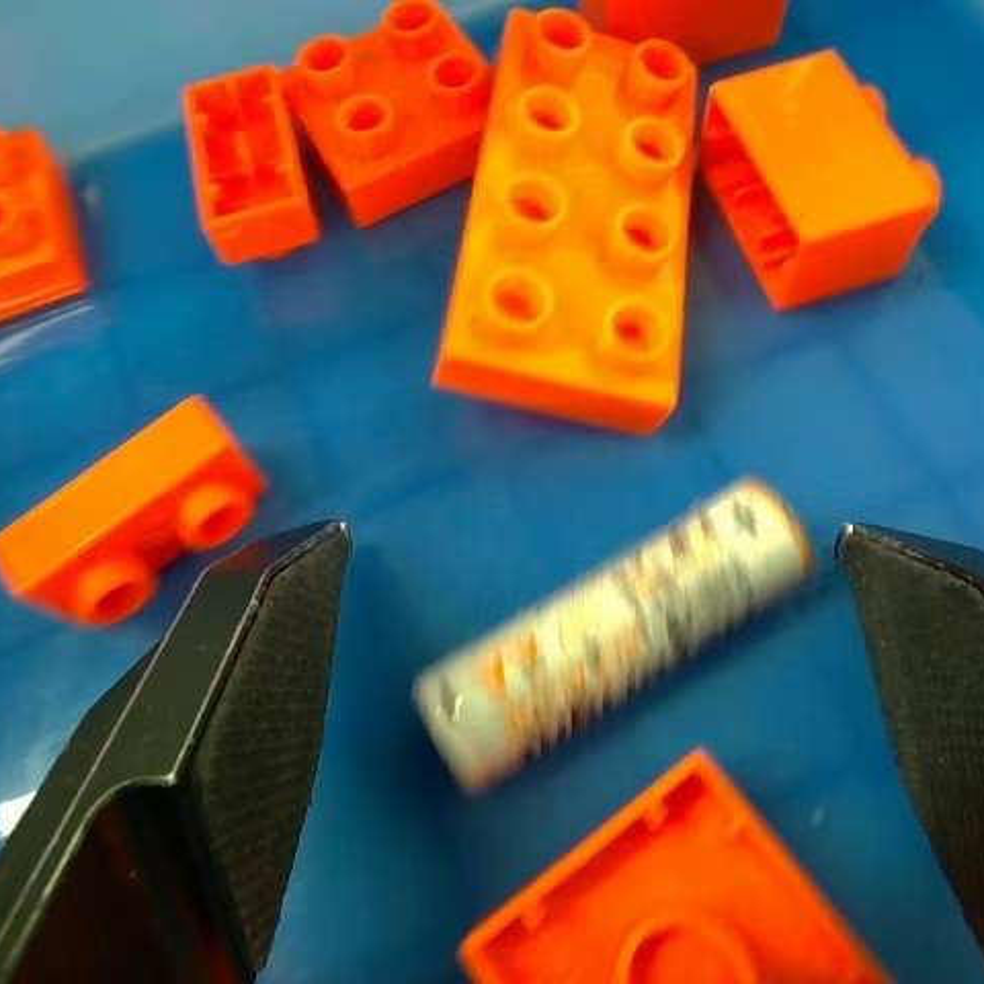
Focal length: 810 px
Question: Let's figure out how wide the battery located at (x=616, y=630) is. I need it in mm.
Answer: roughly 14 millimetres

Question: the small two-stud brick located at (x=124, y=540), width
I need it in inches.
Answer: roughly 0.7 inches

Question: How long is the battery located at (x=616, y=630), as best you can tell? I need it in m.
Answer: roughly 0.051 metres

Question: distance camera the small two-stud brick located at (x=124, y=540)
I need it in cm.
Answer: roughly 10.3 centimetres

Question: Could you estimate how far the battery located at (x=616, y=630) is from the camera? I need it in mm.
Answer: roughly 94 millimetres

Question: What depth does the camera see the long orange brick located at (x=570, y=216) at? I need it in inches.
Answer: roughly 4.5 inches

